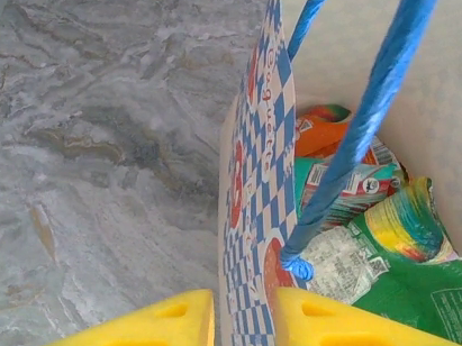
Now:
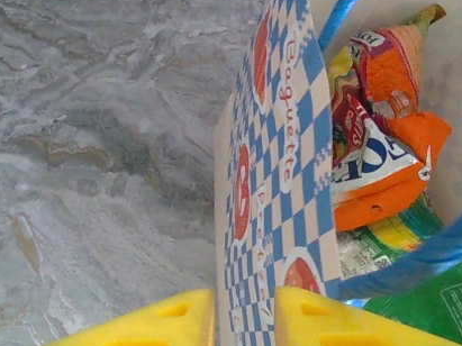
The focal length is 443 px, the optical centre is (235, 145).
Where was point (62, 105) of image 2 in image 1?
[78, 101]
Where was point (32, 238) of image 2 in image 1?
[48, 225]
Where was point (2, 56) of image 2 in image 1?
[23, 55]
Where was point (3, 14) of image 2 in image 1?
[25, 15]
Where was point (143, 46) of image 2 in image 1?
[155, 48]
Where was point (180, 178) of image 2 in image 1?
[188, 173]
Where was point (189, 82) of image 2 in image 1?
[198, 83]
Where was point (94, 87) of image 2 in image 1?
[109, 85]
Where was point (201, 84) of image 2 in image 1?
[210, 85]
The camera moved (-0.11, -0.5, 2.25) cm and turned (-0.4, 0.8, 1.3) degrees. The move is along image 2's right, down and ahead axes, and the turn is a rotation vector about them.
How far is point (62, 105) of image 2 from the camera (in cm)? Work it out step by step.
Same point in image 1: (78, 101)
Lens distortion: small
Without the rotation = (78, 101) rotated by (0.4, -0.8, -1.3) degrees = (70, 101)
Shift in x = 70 − 62 = 8 px, too small to triangulate
Estimated depth ≈ 39.8 cm
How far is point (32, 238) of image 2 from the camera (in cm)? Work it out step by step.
Same point in image 1: (48, 225)
Lens distortion: small
Without the rotation = (48, 225) rotated by (0.4, -0.8, -1.3) degrees = (43, 227)
Shift in x = 43 − 32 = 11 px
Pixels from centre = 43 − 235 = -192 px
Depth = (focal length × move right − pixels from centre × move ahead) / shift = (443 × (-0.11) − (-192) × 2.25) / 11 = (-48.73 − (-432)) / 11 = 383.27 / 11 = 34.8 cm
